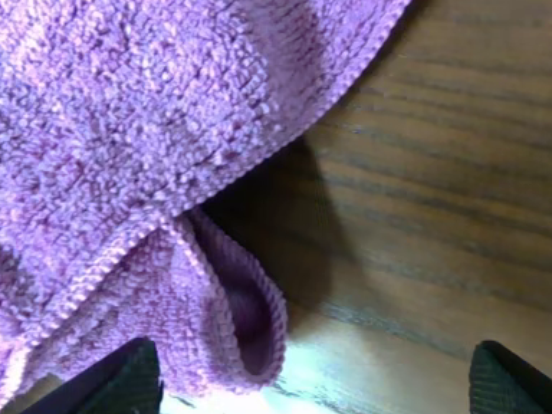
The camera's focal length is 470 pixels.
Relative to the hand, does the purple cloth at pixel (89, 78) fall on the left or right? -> Left
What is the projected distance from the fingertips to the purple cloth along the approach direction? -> About 36 mm
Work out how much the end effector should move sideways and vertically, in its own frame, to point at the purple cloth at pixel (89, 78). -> Left by 50 mm, then up by 54 mm
